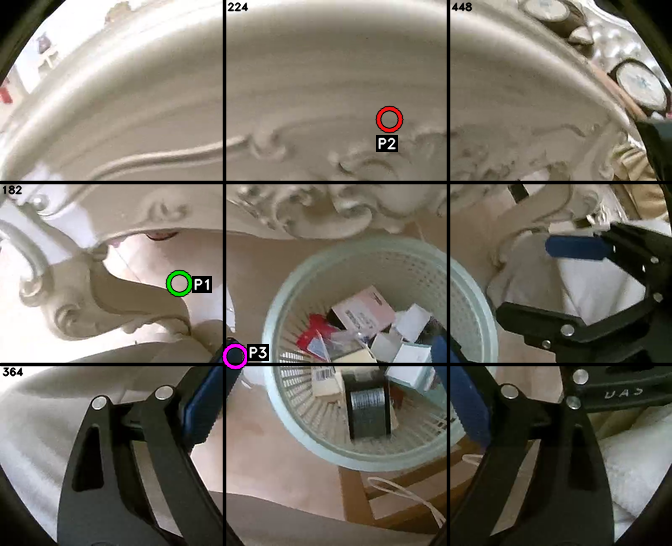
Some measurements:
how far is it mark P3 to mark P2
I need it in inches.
5.5 in
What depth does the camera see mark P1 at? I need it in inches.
19.8 in
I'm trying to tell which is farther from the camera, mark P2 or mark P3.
mark P2
